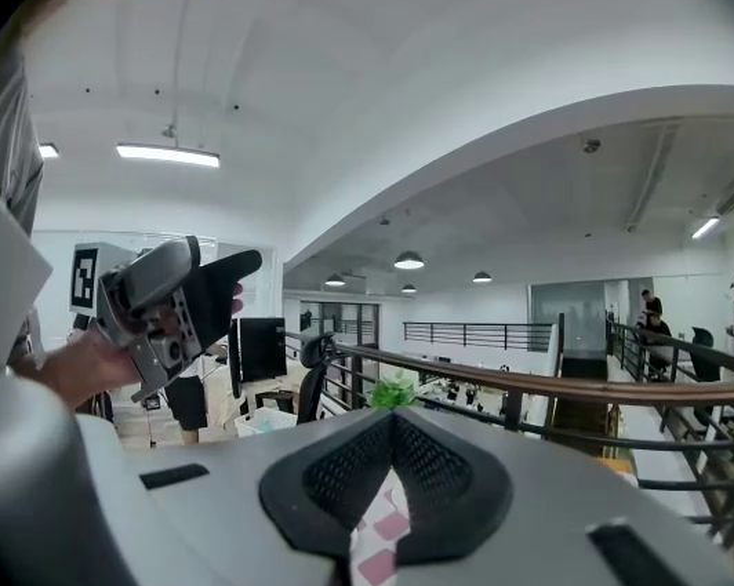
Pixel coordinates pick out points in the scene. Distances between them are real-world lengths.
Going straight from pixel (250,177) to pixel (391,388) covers 12.4 ft.
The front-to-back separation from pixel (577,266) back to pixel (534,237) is 2.6 ft.
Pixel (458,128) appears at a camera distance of 3.1 ft.
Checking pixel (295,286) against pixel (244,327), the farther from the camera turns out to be pixel (295,286).
